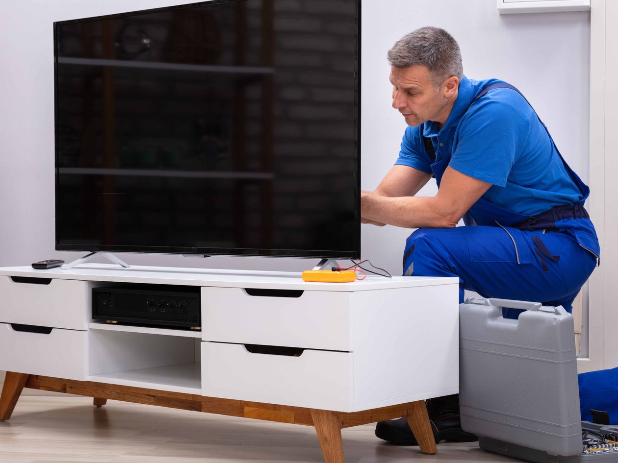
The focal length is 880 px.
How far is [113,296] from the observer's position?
253 centimetres

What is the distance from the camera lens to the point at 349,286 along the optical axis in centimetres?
203

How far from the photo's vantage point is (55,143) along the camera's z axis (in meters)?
2.93

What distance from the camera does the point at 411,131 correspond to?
2727 millimetres

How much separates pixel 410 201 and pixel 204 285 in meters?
0.61

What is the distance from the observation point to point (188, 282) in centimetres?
233

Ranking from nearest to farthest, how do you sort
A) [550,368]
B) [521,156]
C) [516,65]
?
[550,368] → [521,156] → [516,65]

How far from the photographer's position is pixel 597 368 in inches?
109

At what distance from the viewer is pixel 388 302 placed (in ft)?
6.88

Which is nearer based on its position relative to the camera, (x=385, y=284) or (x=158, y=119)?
(x=385, y=284)

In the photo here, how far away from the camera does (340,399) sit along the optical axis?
2038mm

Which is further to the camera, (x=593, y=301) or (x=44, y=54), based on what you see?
(x=44, y=54)

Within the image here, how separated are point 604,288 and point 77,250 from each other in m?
1.71

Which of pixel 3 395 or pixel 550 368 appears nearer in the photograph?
pixel 550 368

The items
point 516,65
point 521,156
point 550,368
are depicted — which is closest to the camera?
point 550,368

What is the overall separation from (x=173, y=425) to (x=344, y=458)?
710 mm

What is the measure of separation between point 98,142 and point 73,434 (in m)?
0.92

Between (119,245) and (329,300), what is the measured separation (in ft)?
3.27

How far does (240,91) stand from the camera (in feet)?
8.26

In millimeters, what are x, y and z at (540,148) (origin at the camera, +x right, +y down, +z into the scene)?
(636, -228, 2392)

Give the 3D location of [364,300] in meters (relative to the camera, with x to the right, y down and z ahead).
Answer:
(0.13, 0.16, 2.05)

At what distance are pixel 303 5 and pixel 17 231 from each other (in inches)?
61.8

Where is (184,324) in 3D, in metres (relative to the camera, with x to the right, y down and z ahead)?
(-0.33, 0.25, 2.37)
